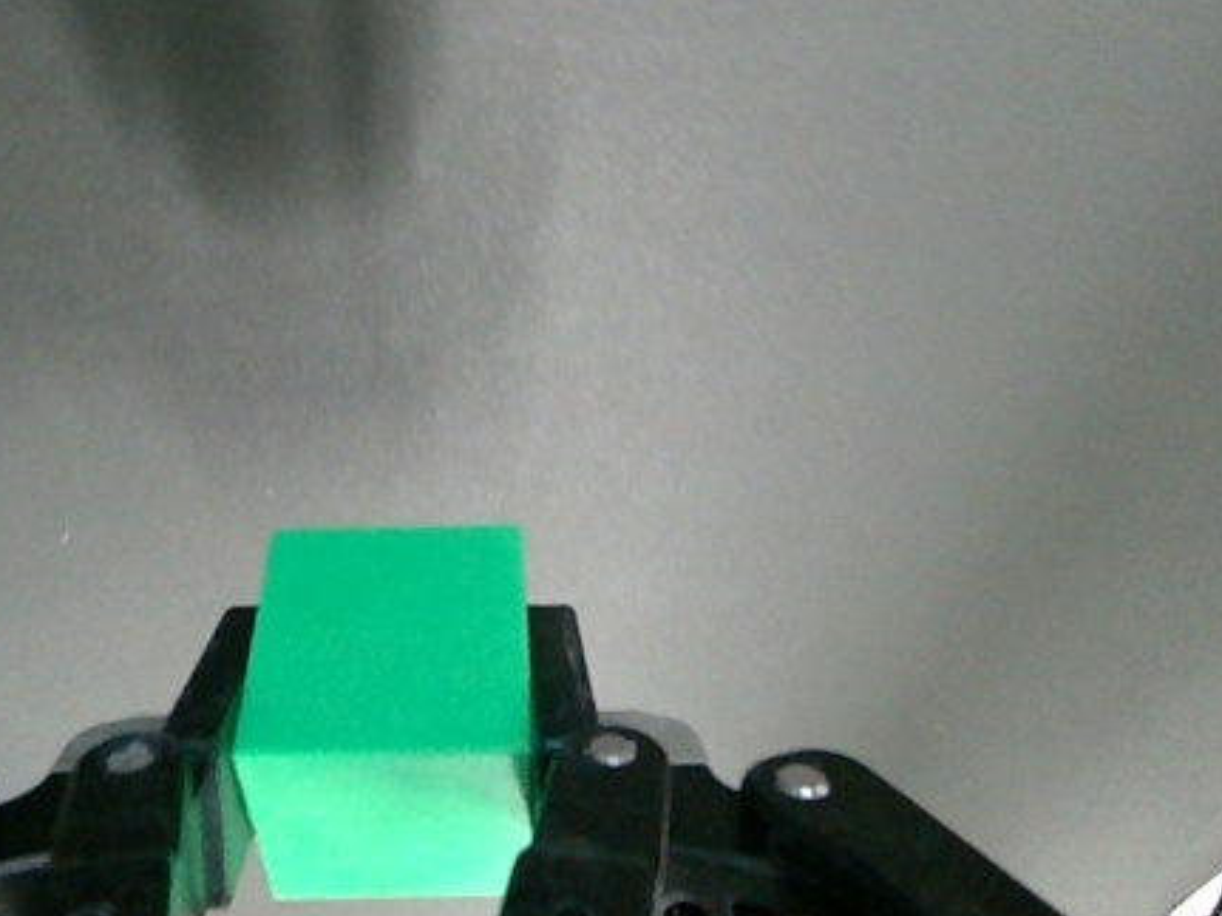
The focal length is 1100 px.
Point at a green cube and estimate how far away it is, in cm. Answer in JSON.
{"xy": [384, 735], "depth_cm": 12.2}
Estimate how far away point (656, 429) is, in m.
0.230
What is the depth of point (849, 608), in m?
0.285
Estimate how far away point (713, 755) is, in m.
0.335
